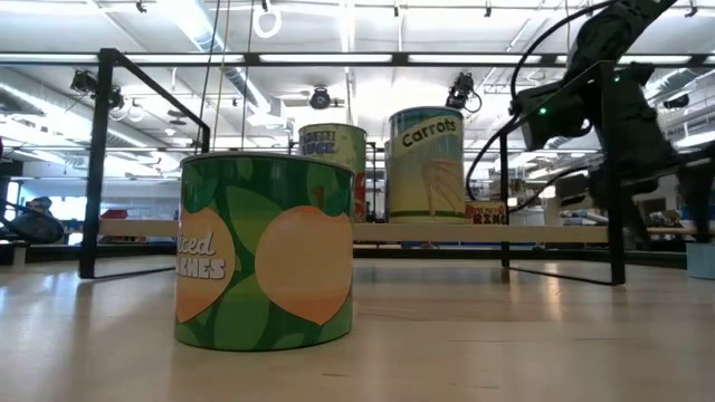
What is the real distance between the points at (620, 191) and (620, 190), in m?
0.001
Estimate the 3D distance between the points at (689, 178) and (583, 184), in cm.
9.1
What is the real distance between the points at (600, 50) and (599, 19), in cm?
4.4
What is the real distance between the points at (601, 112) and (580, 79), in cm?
4.8
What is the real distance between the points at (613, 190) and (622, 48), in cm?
16.8
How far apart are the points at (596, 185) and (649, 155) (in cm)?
5.6
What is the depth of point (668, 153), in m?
0.379
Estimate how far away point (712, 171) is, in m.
0.349
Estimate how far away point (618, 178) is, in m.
0.402
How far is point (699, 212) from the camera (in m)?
0.354
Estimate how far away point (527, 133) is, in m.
0.446
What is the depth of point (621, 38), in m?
0.408
